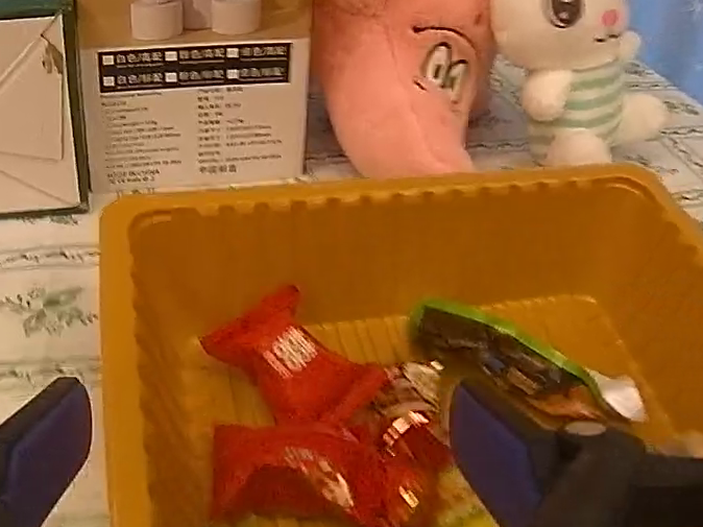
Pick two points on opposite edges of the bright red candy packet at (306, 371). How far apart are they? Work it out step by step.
Physical size ~ 6.2 cm
Edge pixels: (247, 312), (351, 415)
Apparent size = sqrt((351 - 247)**2 + (415 - 312)**2) = 146 px
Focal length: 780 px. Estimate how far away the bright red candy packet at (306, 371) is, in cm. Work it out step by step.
Distance from the camera = focal length * physical size / apparent size = 780 * 6.2 / 146 = 33.1 cm
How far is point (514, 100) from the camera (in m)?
0.583
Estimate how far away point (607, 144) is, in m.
0.490
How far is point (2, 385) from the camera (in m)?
0.330
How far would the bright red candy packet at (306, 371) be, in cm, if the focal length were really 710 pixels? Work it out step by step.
Distance from the camera = focal length * physical size / apparent size = 710 * 6.2 / 146 = 30.2 cm
